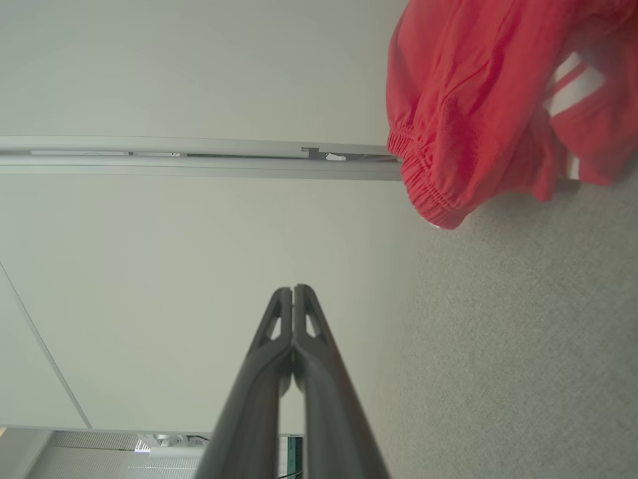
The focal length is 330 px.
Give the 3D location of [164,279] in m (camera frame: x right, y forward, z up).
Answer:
(-0.391, 0.786, -0.101)

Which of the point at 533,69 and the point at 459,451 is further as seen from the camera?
the point at 459,451

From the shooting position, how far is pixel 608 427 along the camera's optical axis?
144 millimetres

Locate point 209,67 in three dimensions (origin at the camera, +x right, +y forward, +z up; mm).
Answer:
(-197, 587, 306)

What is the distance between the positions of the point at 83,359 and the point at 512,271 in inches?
44.93

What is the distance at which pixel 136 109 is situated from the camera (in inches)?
24.06

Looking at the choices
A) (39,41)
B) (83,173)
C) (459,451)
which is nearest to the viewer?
(459,451)

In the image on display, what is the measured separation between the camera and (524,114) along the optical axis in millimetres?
153

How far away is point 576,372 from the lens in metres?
0.163

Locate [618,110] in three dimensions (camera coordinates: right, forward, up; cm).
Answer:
(11.7, 13.7, 5.0)

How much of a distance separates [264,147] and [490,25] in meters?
0.537

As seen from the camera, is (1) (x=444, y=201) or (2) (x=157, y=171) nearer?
(1) (x=444, y=201)

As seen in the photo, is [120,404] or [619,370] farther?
[120,404]

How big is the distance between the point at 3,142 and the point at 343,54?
27.61 inches

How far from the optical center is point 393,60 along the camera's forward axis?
0.247 metres

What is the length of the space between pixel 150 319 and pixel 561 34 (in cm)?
94.8

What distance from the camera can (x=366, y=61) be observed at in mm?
600

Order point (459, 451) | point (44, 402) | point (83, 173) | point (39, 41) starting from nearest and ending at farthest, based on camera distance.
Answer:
point (459, 451) < point (39, 41) < point (83, 173) < point (44, 402)

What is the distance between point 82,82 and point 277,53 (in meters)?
0.366

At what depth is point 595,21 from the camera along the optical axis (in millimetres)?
137

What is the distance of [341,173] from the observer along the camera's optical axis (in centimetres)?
68.9

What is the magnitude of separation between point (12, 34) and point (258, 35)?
1.443ft

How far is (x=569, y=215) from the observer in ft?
0.581
